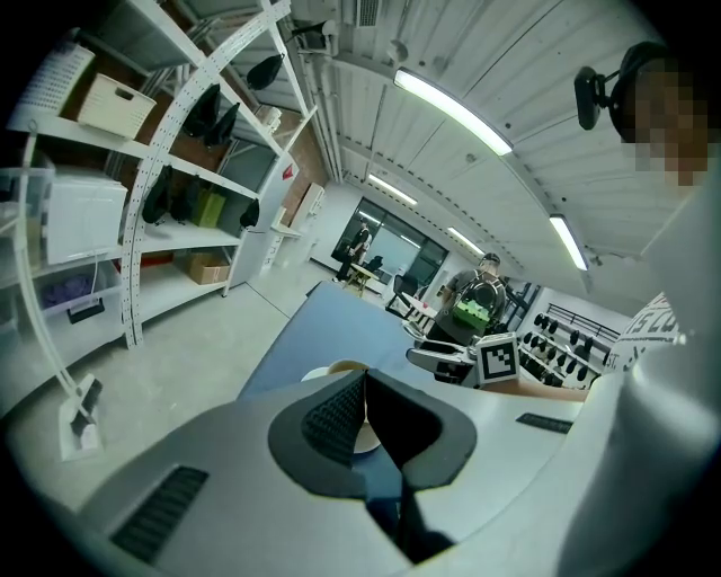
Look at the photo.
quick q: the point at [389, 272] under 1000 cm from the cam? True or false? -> True.
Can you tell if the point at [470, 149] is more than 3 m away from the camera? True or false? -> False.
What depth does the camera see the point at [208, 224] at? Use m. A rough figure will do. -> I'd say 1.06 m.
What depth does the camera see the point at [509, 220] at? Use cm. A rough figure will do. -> 235 cm or so.
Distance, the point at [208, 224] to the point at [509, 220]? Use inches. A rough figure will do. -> It's about 163 in.
